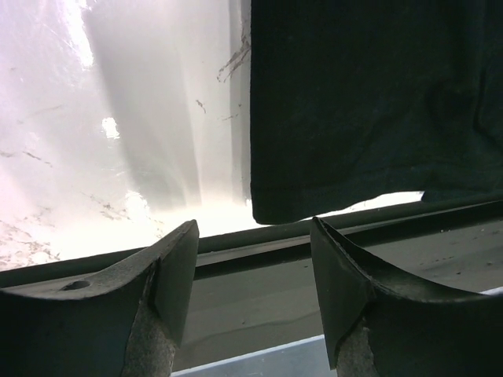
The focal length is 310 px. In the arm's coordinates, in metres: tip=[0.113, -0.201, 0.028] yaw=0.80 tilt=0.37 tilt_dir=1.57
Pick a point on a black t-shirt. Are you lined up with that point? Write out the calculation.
Black t-shirt: at (376, 100)
Going straight down, the gripper lands at: (240, 199)
Offset right in the picture ≈ 0.067 m
Offset up in the picture ≈ 0.050 m
Picture right, in the arm's axes = (cos(yaw), sin(yaw)) = (cos(0.80), sin(0.80)) = (0.697, 0.717)
Picture up, in the arm's axes = (-sin(yaw), cos(yaw)) = (-0.717, 0.697)
Move = offset right * picture right + offset up * picture up = 0.067 * (0.697, 0.717) + 0.050 * (-0.717, 0.697) = (0.011, 0.083) m
Target = tip + move = (0.113, -0.201) + (0.011, 0.083) = (0.124, -0.118) m
Distance to move = sqrt(0.011^2 + 0.083^2) = 0.084 m
Lined up (within 0.02 m)? 0.084 >= 0.02, so no
